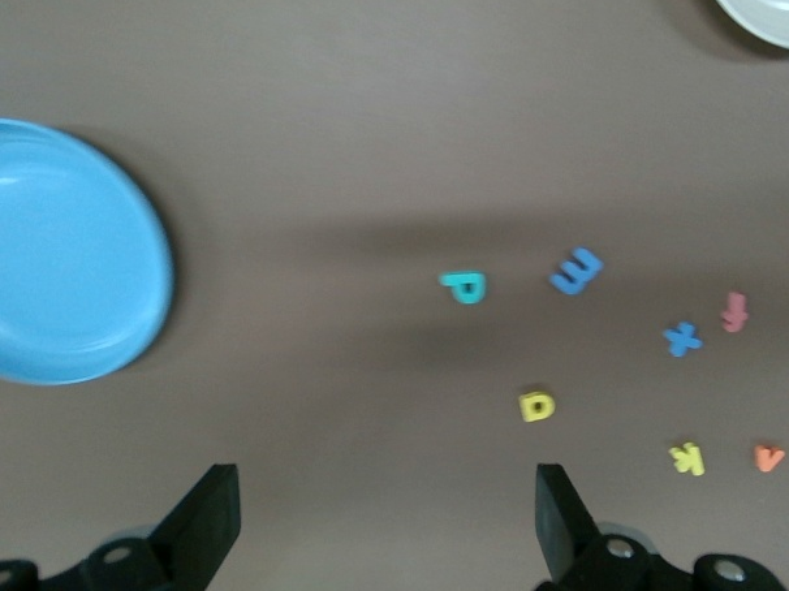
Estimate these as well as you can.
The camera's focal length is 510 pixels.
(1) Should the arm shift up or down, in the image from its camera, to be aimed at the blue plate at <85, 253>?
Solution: Shift up, then it points at the blue plate at <85, 253>.
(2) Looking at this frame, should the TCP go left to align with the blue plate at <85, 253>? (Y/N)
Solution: Y
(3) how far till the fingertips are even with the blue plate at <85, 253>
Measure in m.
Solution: Still 0.227 m.
